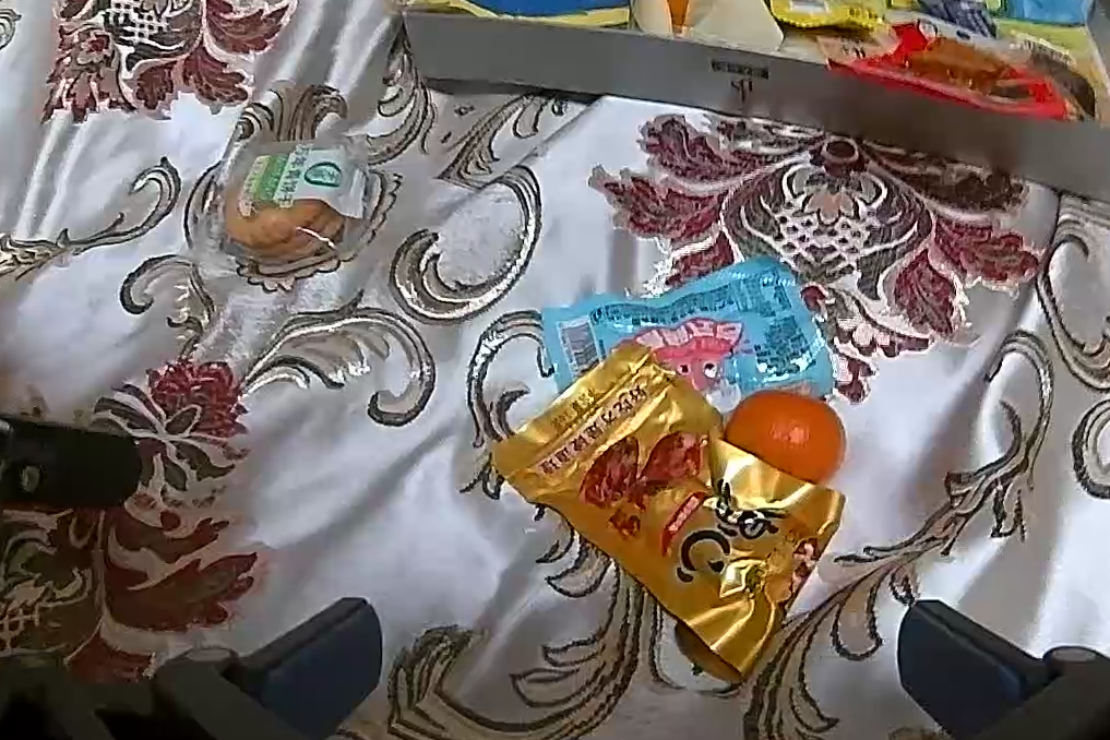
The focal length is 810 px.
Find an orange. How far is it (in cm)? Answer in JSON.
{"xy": [792, 433], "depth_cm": 23.0}
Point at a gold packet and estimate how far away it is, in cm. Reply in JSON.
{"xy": [726, 537], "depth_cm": 21.4}
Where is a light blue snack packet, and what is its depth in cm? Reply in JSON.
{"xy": [738, 330], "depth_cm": 26.6}
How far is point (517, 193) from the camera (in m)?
0.282
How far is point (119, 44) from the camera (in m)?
0.300
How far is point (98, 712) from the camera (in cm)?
6.8
